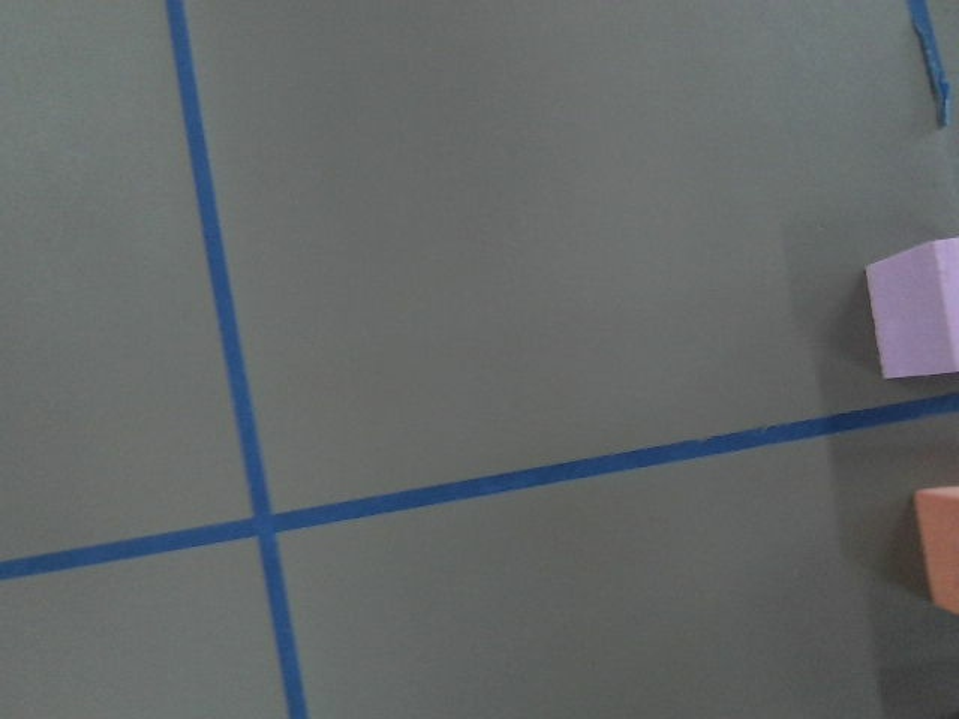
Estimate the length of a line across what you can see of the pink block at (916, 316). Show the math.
Physical size: about 5.8 cm
Endpoints: (911, 249), (922, 374)
Size in pixels = sqrt((922 - 911)^2 + (374 - 249)^2) = 125 px
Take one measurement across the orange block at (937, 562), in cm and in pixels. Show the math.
Physical size: about 6.0 cm
Endpoints: (937, 489), (937, 604)
Size in pixels = 604 - 489 = 115 px
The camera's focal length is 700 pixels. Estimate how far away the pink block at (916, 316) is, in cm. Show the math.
Depth = focal length * physical size / size in pixels = 700 * 5.8 / 125 = 32.5 cm
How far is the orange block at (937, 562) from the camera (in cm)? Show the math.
Depth = focal length * physical size / size in pixels = 700 * 6.0 / 115 = 36.5 cm
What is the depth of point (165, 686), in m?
0.358
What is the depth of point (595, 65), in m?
0.370
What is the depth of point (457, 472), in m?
0.361
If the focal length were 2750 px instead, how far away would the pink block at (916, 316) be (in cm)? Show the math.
Depth = focal length * physical size / size in pixels = 2750 * 5.8 / 125 = 127.6 cm
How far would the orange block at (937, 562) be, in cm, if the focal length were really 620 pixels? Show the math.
Depth = focal length * physical size / size in pixels = 620 * 6.0 / 115 = 32.3 cm
